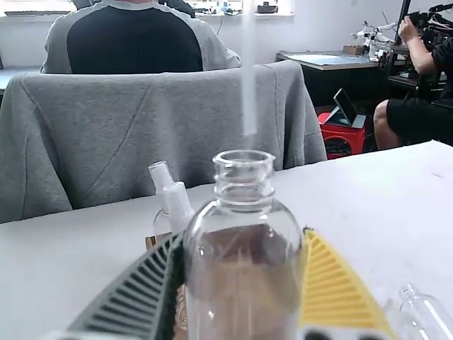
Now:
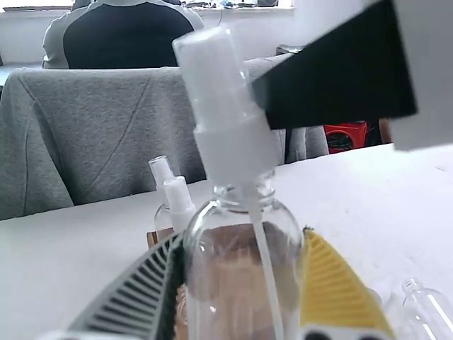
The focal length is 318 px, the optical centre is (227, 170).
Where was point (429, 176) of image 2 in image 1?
[427, 182]
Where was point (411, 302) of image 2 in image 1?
[408, 307]
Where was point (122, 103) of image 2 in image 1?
[122, 107]
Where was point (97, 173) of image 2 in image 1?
[96, 177]
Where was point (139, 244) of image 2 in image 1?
[137, 250]
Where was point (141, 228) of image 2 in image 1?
[140, 232]
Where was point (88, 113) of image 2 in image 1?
[88, 118]
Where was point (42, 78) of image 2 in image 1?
[44, 82]
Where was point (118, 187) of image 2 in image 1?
[117, 191]
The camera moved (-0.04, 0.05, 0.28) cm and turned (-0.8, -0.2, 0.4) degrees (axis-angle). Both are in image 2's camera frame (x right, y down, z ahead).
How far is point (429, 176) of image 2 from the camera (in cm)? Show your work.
Same point in image 1: (427, 182)
Lens distortion: small
Without the rotation = (427, 182) rotated by (0.8, 0.2, -0.4) degrees = (429, 176)
Shift in x = 429 − 429 = 0 px, too small to triangulate
Depth by eye ≈ 49.0 cm
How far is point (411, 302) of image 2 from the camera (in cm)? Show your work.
Same point in image 1: (408, 307)
Lens distortion: small
Without the rotation = (408, 307) rotated by (0.8, 0.2, -0.4) degrees = (409, 301)
Shift in x = 409 − 411 = -2 px, too small to triangulate
Depth by eye ≈ 30.3 cm
